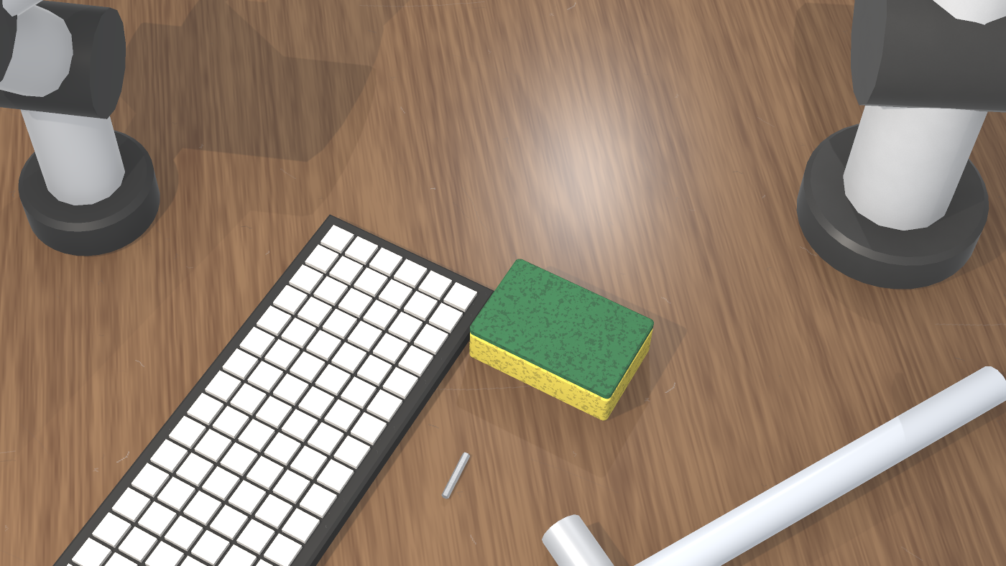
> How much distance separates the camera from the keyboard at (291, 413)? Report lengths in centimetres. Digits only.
97.4
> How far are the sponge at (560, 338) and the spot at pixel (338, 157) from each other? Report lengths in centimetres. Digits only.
23.3
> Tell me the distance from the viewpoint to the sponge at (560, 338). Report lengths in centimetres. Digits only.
98.7
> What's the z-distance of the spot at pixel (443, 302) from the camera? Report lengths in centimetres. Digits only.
102.5
